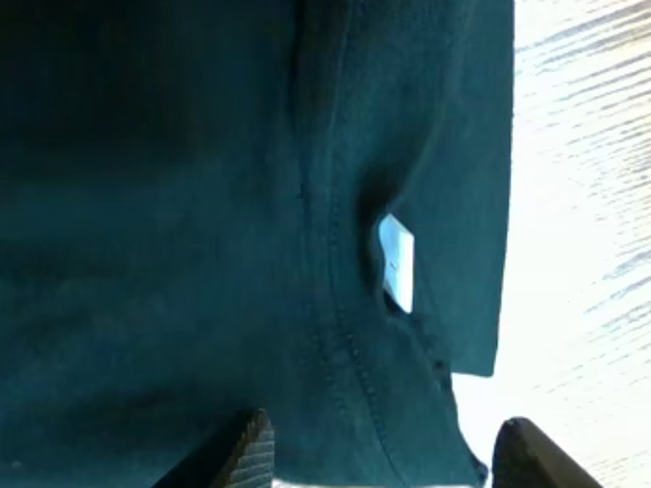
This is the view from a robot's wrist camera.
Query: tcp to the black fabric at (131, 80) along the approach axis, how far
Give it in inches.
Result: 3 in
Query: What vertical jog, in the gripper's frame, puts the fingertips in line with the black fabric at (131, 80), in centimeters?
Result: Up 4 cm
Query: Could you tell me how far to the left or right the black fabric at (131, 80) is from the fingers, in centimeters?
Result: Left 6 cm
